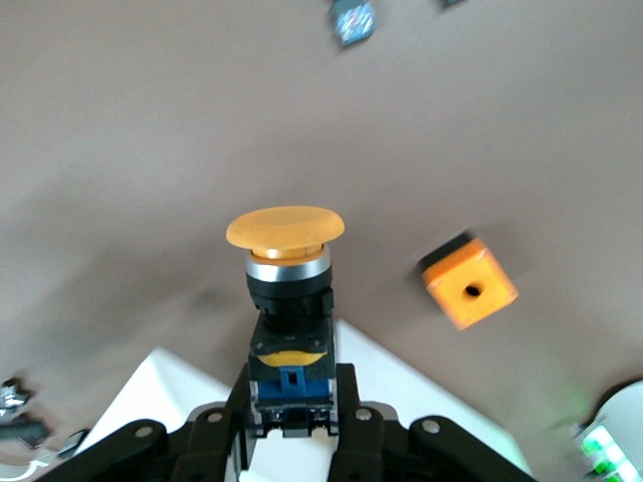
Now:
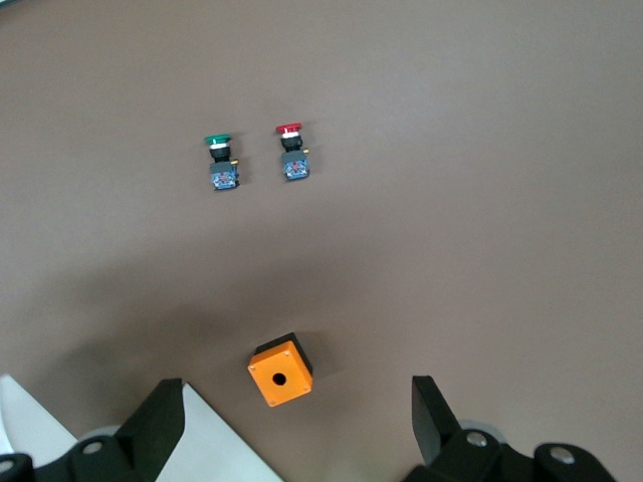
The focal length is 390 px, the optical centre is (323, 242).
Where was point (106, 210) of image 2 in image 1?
[193, 117]
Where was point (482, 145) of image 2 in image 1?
out of view
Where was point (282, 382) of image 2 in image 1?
[477, 293]
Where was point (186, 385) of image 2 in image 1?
[339, 319]
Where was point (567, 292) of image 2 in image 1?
out of view
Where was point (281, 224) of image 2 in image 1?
[440, 79]
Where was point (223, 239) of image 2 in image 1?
[359, 121]
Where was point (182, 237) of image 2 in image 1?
[302, 131]
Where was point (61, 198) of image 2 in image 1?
[131, 114]
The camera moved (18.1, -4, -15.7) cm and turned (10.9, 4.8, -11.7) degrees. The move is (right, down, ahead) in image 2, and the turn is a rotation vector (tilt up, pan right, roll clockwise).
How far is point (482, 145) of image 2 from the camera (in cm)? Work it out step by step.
Same point in image 1: out of view, so can't triangulate
Depth by eye ≈ 56.8 cm
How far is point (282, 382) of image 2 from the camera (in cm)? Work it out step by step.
Same point in image 1: (477, 293)
Lens distortion: small
Without the rotation = (477, 293) rotated by (-10.9, -4.8, 11.7) degrees = (426, 396)
Disparity in x = 426 - 282 = 144 px
Pixels from centre = 426 - 323 = 103 px
Depth = (focal length · move right - pixels from centre · move ahead) / disparity = (390 · 18.1 - 103 · (-15.7)) / 144 = (7059 - (-1617.1)) / 144 = 8676.1 / 144 = 60.3 cm
